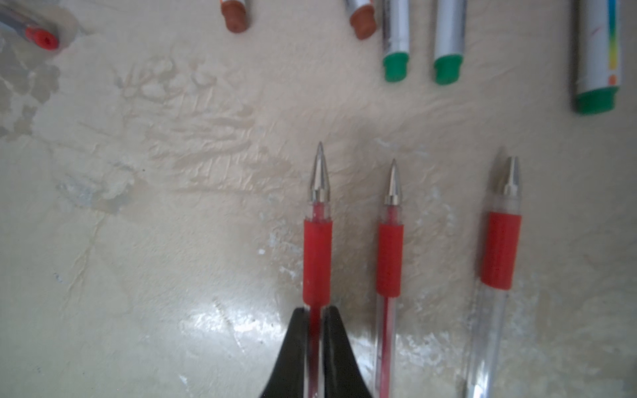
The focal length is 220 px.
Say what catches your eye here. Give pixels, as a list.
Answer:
- uncapped red-grip pen (317, 255)

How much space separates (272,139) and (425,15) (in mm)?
86

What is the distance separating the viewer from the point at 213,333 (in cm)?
11.7

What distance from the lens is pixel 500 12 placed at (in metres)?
0.096

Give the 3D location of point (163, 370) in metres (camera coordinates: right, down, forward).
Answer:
(-0.081, 0.088, 0.121)

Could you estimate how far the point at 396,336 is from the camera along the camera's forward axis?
0.108 metres

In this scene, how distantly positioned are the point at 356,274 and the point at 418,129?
69 mm

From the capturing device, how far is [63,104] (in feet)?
0.387

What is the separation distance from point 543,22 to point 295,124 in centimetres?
11.2

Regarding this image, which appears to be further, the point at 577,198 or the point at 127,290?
the point at 127,290

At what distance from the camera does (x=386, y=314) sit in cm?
10.3

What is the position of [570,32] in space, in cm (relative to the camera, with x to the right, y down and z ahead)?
(10.7, -6.4, 9.3)

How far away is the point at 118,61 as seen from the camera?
114 millimetres

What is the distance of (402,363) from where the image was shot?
0.108 m

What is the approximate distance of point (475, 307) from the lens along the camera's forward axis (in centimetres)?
10.4

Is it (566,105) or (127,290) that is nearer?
(566,105)

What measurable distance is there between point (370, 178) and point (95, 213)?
145mm
